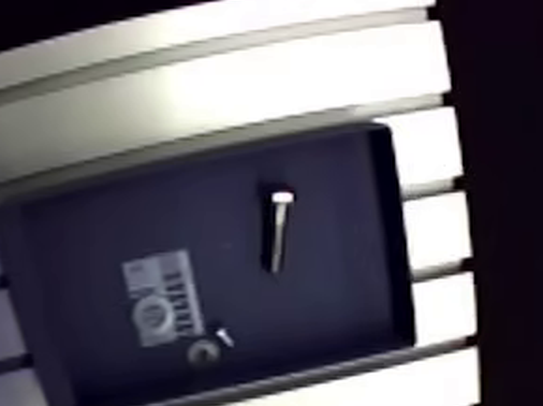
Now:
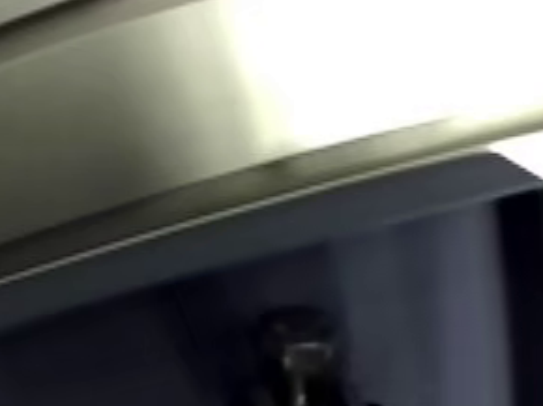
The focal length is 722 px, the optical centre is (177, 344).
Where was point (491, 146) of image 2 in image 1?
[374, 119]
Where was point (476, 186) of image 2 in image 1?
[358, 127]
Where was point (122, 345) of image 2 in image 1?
[199, 196]
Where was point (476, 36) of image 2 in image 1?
[365, 69]
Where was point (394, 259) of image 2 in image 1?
[325, 165]
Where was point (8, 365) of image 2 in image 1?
[143, 203]
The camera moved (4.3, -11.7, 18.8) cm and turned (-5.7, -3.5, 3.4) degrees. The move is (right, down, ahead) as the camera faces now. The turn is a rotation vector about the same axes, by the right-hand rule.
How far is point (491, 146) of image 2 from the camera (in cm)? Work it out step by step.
Match in image 1: (374, 119)
Lens distortion: too large to triangulate
Depth by eye ≈ 16.1 cm
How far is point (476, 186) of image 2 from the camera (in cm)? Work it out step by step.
Match in image 1: (358, 127)
Lens distortion: too large to triangulate
Depth by eye ≈ 14.0 cm
